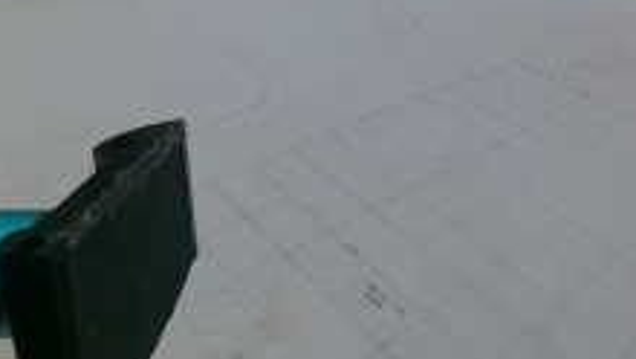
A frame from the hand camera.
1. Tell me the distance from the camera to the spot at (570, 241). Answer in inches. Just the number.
9.0
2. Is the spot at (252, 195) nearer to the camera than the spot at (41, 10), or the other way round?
spot at (252, 195)
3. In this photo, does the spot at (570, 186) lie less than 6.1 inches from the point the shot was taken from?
No
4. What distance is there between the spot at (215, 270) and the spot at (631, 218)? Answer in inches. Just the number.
6.4
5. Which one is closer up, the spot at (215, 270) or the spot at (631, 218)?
spot at (215, 270)
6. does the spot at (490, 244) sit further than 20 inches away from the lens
No
